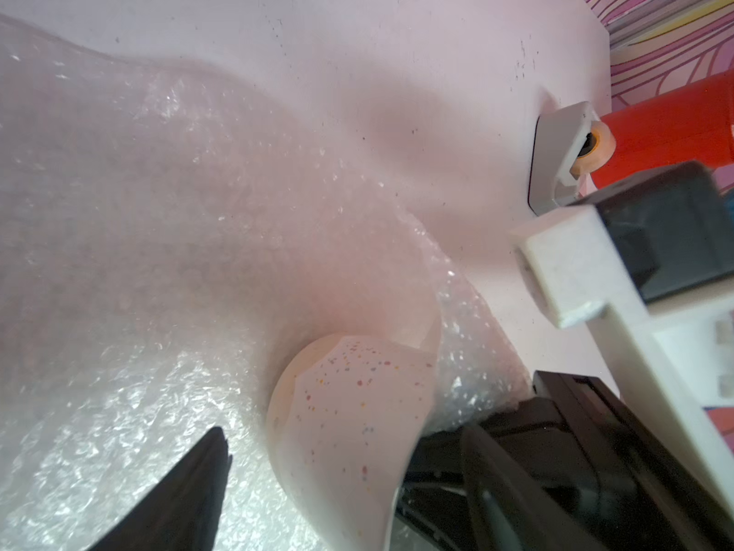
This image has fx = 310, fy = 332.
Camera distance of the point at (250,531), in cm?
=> Approximately 16.2 cm.
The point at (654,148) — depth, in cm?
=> Approximately 42.7 cm.
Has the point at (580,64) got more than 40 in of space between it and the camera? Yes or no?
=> No.
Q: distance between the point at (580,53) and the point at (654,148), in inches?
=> Approximately 6.7 in.
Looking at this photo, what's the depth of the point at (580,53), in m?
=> Approximately 0.478 m.
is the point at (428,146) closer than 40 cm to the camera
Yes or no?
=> Yes.
